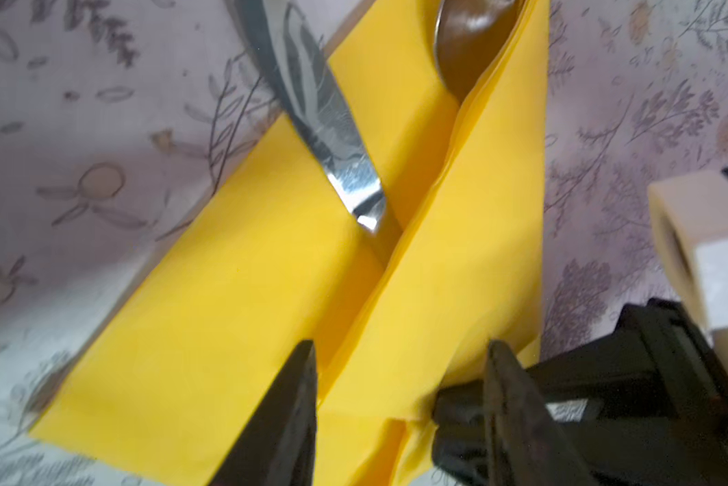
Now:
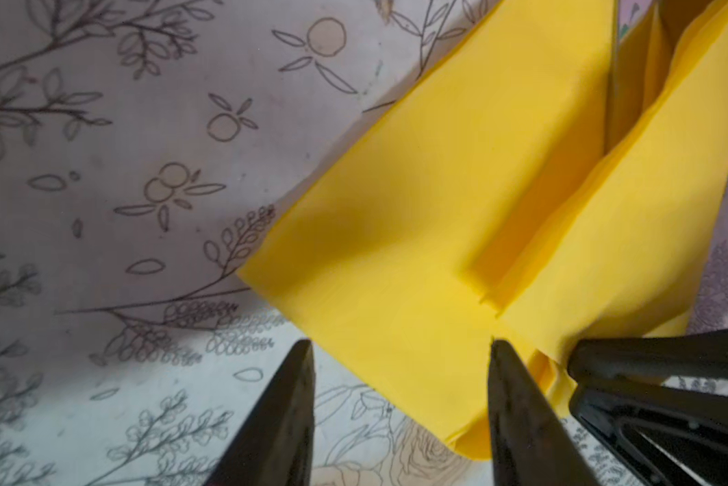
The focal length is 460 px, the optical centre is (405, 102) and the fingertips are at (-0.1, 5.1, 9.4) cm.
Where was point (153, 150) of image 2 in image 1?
out of view
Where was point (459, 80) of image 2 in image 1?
[250, 191]
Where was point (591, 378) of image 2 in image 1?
[451, 425]
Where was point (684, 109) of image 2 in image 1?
[472, 174]
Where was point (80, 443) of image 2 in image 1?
out of view
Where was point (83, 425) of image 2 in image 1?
out of view
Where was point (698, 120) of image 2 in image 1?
[491, 179]
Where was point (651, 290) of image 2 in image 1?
[494, 331]
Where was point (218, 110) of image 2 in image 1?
out of view
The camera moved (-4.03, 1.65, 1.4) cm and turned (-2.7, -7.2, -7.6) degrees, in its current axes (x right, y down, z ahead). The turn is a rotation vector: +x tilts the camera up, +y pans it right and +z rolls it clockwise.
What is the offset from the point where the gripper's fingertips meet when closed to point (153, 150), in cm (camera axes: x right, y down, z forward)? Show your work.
Match in image 1: out of view, so can't triangulate
Depth ≈ 8.9 cm
Right of the camera = (x − centre x) × depth ÷ focal length = (153 − 405) × 8.9 ÷ 460 = -4.9 cm
Down from the camera = (y − centre y) × depth ÷ focal length = (150 − 102) × 8.9 ÷ 460 = 0.9 cm
From the fingertips = (right, down, depth) − fingertips = (-4.9, 0.9, 8.9) − (-0.1, 5.1, 9.4) = (-4.8, -4.2, -0.5) cm
Between the fingers? no
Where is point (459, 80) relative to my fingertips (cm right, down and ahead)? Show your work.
Match in image 1: (250, 191)
Lens distortion: small
Corrected for the turn = (250, 191) rotated by (2.7, 7.2, 7.6) degrees = (304, 149)
Parallax in x = 304 − 459 = -155 px
Pixels from centre = 304 − 405 = -101 px
Depth = (focal length × move right − pixels from centre × move ahead) ÷ parallax = (460 × (-4.03) − (-101) × 1.4) ÷ (-155) = (-1853.8 − (-141.4)) ÷ (-155) = -1712.4 ÷ (-155) = 11.0 cm
Right of the camera = (x − centre x) × depth ÷ focal length = (459 − 405) × 11.0 ÷ 460 = 1.3 cm
Down from the camera = (y − centre y) × depth ÷ focal length = (80 − 102) × 11.0 ÷ 460 = -0.5 cm
From the fingertips = (right, down, depth) − fingertips = (1.3, -0.5, 11.0) − (-0.1, 5.1, 9.4) = (1.4, -5.6, 1.6) cm
Between the fingers? no
